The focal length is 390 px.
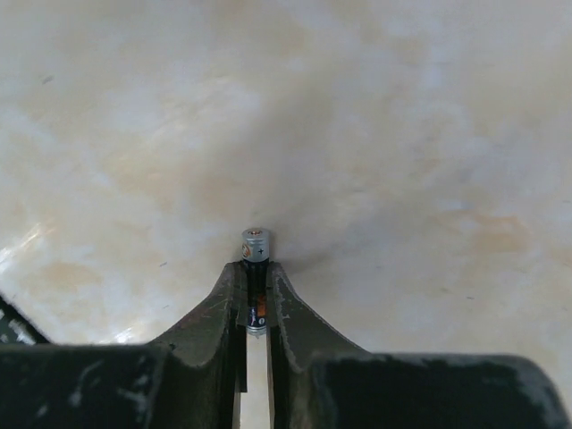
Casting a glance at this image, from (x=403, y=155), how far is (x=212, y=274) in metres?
0.084

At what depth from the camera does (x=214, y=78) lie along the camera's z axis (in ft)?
0.412

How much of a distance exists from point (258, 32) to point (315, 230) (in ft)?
0.231

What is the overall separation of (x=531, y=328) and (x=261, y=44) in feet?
0.508

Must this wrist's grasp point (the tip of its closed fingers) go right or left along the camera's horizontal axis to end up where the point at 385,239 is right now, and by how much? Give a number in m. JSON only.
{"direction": "right", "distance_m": 0.049}

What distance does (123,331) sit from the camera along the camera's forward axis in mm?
159

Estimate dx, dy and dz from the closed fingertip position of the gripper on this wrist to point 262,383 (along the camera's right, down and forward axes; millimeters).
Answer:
(1, 54, 23)

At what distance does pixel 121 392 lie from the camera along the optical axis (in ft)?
0.100

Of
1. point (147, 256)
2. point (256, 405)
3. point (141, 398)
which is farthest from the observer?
point (256, 405)

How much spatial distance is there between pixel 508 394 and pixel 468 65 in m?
0.121

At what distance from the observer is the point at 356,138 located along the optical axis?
5.27 inches

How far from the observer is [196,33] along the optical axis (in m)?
0.121

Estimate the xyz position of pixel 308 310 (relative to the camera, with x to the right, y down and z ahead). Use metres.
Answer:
(0.006, 0.024, 0.095)

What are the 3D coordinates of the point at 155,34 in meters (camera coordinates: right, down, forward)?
(-0.041, -0.057, 0.120)

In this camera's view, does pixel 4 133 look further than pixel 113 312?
No

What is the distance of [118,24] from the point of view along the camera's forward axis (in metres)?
0.119

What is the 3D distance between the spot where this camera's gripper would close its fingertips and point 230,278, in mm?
28

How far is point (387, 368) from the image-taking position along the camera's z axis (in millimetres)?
33

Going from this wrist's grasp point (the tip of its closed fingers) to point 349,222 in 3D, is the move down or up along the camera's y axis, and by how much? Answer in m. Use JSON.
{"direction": "up", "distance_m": 0.018}

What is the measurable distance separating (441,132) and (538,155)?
3.6 cm

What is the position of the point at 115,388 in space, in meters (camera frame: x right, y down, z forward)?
(-0.014, 0.014, 0.031)

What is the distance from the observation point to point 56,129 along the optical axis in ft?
0.425

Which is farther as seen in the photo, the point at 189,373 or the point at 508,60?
the point at 508,60

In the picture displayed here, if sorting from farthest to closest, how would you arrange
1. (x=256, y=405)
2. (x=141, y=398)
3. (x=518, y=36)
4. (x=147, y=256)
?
1. (x=256, y=405)
2. (x=147, y=256)
3. (x=518, y=36)
4. (x=141, y=398)

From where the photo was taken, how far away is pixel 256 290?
0.143 m

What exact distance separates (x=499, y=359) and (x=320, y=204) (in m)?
0.109

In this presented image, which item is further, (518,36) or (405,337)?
(405,337)
